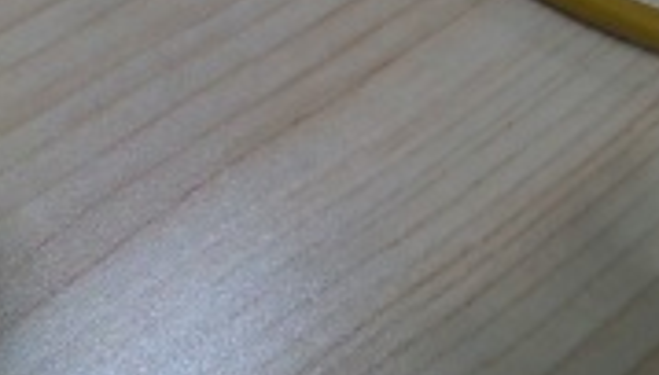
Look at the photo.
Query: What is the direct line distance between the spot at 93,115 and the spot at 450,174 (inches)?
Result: In the real scene, the spot at 93,115 and the spot at 450,174 are separated by 2.1 inches, point to point.
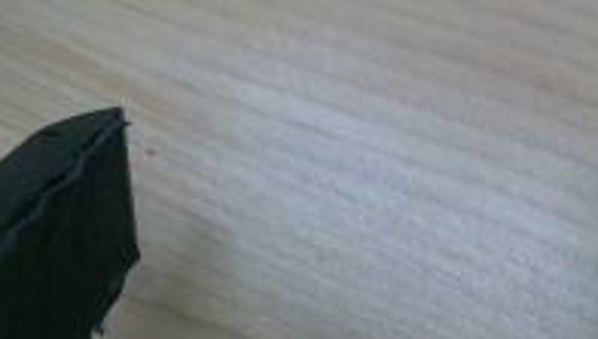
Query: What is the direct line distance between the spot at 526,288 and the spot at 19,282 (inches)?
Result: In the real scene, the spot at 526,288 and the spot at 19,282 are separated by 2.9 inches, point to point.
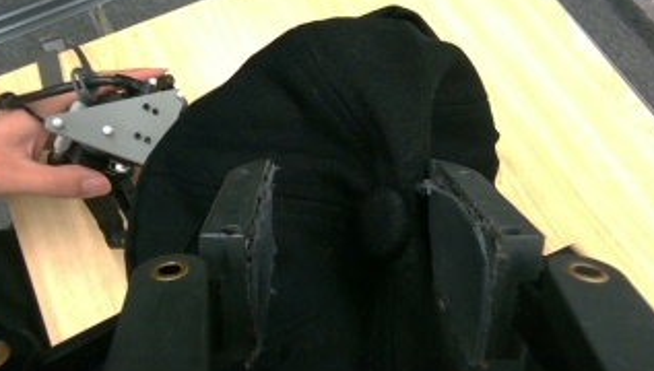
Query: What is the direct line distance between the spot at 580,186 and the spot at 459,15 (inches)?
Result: In the real scene, the spot at 580,186 and the spot at 459,15 are separated by 8.5 inches, point to point.
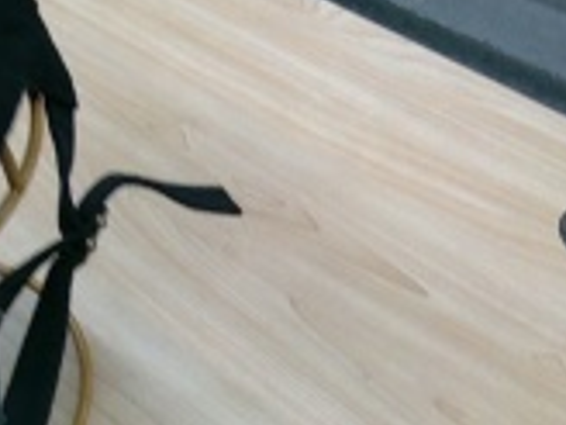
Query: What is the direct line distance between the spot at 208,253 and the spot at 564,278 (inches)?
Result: In the real scene, the spot at 208,253 and the spot at 564,278 are separated by 8.0 inches, point to point.
